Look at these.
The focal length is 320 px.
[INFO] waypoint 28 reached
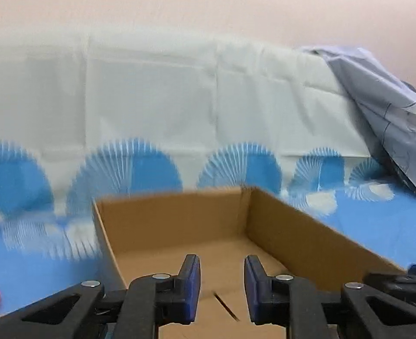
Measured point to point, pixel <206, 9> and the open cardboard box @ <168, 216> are 0.684 m apart.
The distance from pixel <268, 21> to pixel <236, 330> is 0.972 m.
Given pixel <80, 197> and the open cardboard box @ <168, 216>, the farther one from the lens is pixel <80, 197>.
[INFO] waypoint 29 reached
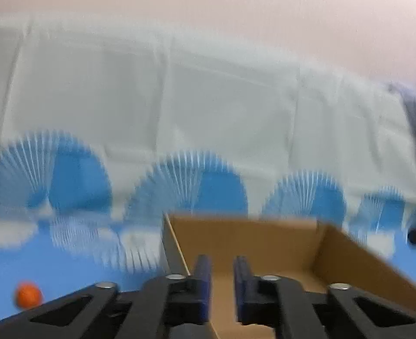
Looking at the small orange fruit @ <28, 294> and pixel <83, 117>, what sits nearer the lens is the small orange fruit @ <28, 294>.
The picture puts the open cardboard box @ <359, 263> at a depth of 0.435 m.
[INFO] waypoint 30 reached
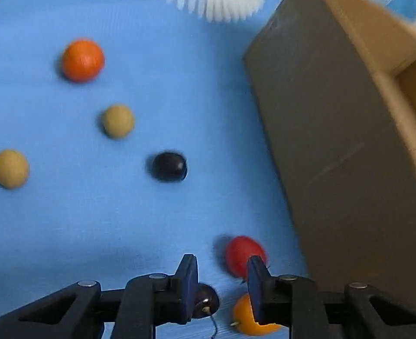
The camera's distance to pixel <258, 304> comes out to 0.099 m.
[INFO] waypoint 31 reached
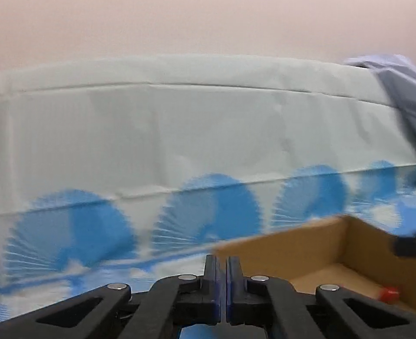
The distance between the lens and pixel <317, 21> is 0.984 m.
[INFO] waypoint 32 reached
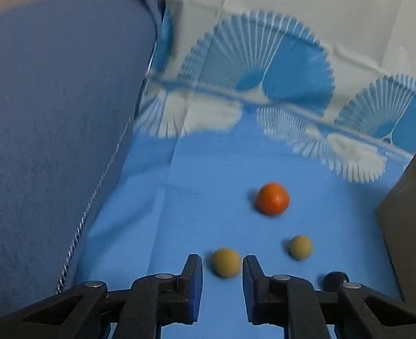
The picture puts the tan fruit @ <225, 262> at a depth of 0.283 m.
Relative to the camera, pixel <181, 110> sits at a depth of 0.521 m.
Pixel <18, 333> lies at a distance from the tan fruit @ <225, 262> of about 0.235 m.
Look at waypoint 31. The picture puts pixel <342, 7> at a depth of 1.032 m.
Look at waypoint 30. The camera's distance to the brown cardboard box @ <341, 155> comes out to 0.236 m.
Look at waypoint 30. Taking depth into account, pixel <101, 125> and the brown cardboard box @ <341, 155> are 0.194 m apart.
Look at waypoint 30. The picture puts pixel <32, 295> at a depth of 0.178 m.
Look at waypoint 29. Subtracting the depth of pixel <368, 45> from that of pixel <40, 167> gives -0.410 m.
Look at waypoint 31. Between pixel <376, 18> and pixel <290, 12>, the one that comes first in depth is pixel <290, 12>.
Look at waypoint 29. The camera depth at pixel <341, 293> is 0.084 m.
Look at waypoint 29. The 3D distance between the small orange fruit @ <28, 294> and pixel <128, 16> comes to 0.661 m.
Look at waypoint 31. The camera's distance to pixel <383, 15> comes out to 1.144 m.
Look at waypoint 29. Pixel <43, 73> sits 0.552 m from the camera.
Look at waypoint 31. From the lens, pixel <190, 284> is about 0.104 m away.
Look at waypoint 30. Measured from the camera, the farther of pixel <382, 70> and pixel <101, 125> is pixel <382, 70>.
